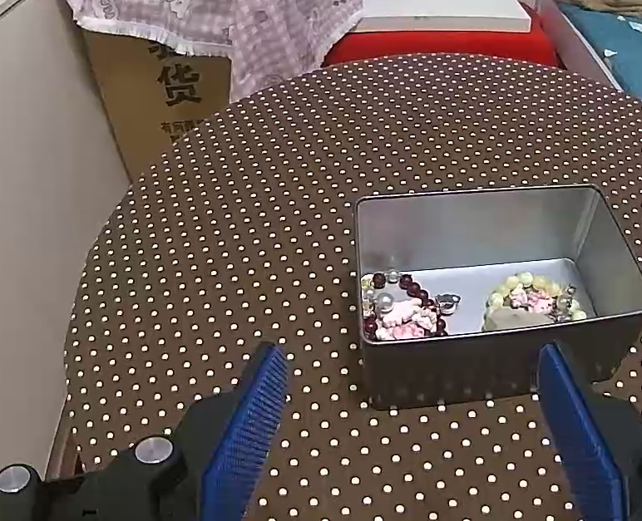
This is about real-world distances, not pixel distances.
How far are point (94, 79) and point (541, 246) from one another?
112.9 centimetres

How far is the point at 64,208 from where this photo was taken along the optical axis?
3.360 ft

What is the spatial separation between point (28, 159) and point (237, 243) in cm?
76.3

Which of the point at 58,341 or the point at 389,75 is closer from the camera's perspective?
the point at 389,75

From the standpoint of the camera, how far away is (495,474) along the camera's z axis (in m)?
0.234

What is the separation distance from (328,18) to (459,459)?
1.291 m

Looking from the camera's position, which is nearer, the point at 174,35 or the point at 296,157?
the point at 296,157

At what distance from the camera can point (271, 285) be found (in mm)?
334

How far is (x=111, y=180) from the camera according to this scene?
1222 millimetres

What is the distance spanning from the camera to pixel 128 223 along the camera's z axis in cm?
39.0

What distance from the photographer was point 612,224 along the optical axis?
0.250 m

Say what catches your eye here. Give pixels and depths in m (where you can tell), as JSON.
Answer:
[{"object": "dark red bead bracelet", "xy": [407, 310]}, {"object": "round counter", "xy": [332, 497], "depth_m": 0.240}, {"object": "red stool", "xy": [440, 48]}, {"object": "open rectangular metal tin", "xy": [502, 297], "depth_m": 0.295}]

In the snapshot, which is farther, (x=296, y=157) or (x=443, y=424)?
(x=296, y=157)

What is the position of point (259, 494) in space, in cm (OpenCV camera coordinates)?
(-3.5, 12.0, 24.5)

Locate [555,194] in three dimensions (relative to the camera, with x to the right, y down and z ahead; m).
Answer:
(0.133, -0.037, 0.270)

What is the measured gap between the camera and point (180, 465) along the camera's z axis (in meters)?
0.079

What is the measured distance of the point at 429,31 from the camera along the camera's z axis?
1.334m

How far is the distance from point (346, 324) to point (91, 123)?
3.407 feet
